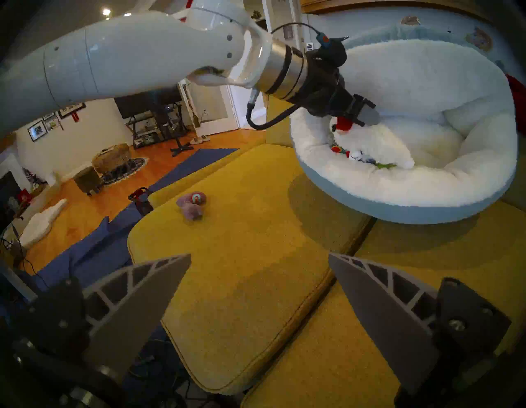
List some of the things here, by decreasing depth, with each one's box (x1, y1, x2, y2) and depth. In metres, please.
1. black television: [114, 86, 182, 119]; 3.785 m
2. blue blanket: [34, 149, 236, 290]; 1.567 m
3. purple plush toy: [176, 192, 206, 221]; 0.541 m
4. yellow sofa: [128, 121, 526, 408]; 0.344 m
5. white plush toy: [330, 117, 415, 169]; 0.331 m

